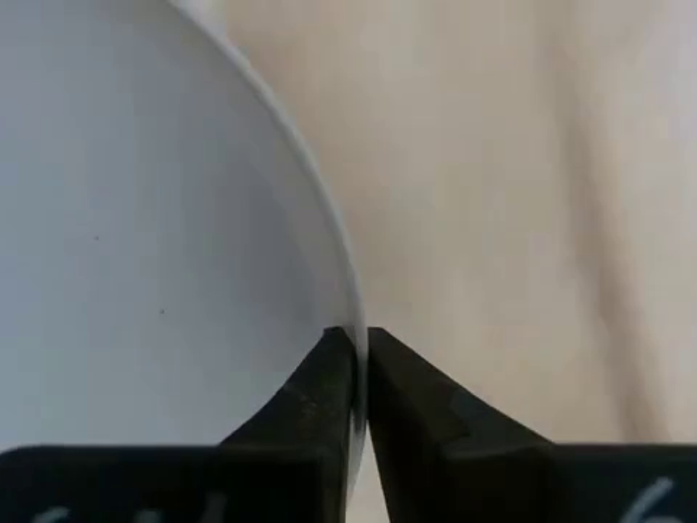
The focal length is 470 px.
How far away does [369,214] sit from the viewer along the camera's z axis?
139 millimetres

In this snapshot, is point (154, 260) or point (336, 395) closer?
point (336, 395)

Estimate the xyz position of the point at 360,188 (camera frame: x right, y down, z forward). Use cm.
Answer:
(0.3, -2.1, 13.7)

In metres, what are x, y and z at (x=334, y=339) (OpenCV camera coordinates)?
(-0.003, 0.017, 0.101)

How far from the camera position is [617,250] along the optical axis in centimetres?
15.7

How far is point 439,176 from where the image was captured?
0.461 feet

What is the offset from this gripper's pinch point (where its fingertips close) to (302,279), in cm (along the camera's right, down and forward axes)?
(-1.6, -1.4, 2.2)

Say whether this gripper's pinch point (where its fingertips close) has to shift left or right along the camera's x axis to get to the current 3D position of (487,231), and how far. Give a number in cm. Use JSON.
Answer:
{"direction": "right", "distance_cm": 3.9}

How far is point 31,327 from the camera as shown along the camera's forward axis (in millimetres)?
131

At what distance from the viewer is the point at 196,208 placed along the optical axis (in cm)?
12.7

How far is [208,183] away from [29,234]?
0.053m

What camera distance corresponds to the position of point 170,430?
138 mm

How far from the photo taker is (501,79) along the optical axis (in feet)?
0.452

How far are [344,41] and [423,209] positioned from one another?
5.2 centimetres

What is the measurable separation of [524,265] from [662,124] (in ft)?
0.196

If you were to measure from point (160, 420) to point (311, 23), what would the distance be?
0.399ft

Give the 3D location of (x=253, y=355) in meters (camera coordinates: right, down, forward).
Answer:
(-0.028, 0.027, 0.134)

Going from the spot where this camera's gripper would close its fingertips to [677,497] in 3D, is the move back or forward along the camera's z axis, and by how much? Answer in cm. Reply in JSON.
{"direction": "back", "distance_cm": 7.2}

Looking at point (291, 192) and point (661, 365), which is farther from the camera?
point (661, 365)

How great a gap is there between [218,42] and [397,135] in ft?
0.178

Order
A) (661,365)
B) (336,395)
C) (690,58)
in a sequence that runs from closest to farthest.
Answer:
(336,395) < (690,58) < (661,365)

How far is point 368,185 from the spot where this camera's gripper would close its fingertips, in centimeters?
5.0

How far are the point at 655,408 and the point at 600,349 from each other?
35mm

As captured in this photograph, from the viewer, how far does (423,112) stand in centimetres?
13.6

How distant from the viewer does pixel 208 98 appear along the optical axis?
0.397ft

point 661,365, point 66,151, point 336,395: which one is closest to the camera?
point 336,395
